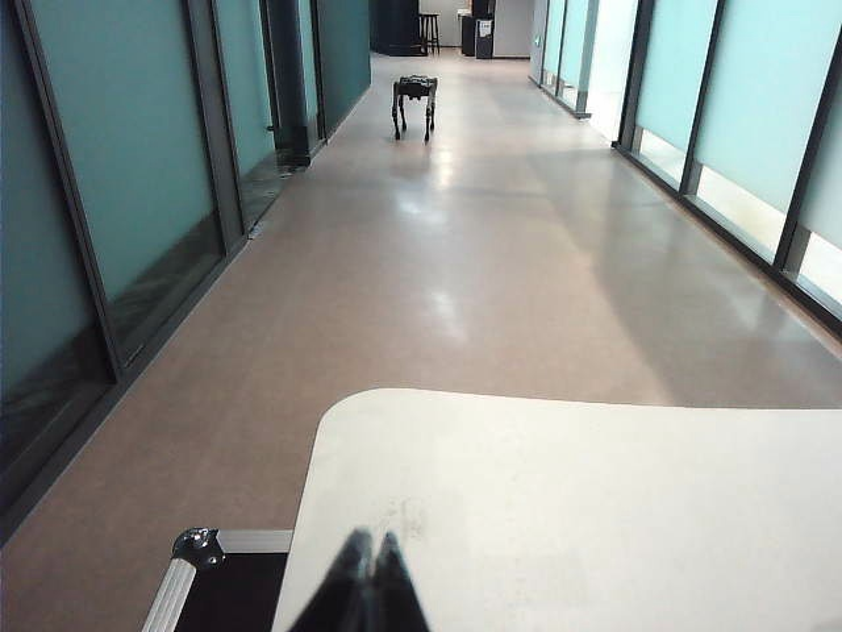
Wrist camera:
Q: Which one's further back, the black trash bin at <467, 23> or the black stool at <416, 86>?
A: black trash bin
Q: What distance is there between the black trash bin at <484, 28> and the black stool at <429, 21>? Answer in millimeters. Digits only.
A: 614
